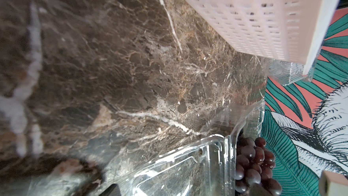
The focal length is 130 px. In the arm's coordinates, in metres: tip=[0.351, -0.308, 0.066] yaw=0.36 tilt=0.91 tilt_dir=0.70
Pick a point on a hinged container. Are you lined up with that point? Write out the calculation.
Hinged container: at (171, 164)
Where the gripper would land if it went straight down: (143, 164)
Offset right in the image ≈ 0.039 m
Offset up in the image ≈ -0.017 m
Image right, in the arm's axes = (cos(yaw), sin(yaw)) = (cos(0.36), sin(0.36)) = (0.936, 0.352)
Image up, in the arm's axes = (-sin(yaw), cos(yaw)) = (-0.352, 0.936)
Move = offset right × image right + offset up × image up = 0.039 × (0.936, 0.352) + (-0.017) × (-0.352, 0.936) = (0.042, -0.002) m
Goal = tip + move = (0.351, -0.308) + (0.042, -0.002) = (0.393, -0.310) m
Distance to move = √(0.042² + (-0.002)²) = 0.042 m
Lined up (within 0.02 m)? 0.042 ≥ 0.02, so no
